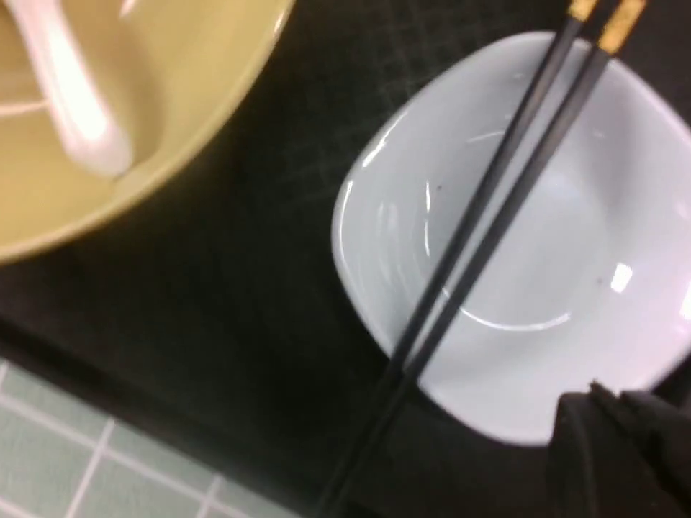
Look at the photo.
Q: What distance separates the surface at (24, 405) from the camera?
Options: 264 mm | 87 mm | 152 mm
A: 264 mm
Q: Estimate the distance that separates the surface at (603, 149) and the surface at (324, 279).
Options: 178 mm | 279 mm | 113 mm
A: 113 mm
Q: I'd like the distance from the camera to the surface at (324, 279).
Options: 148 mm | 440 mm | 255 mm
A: 255 mm
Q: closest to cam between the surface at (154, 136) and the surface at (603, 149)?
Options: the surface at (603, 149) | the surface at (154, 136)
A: the surface at (154, 136)
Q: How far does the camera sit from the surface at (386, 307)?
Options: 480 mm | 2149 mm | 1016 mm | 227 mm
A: 227 mm
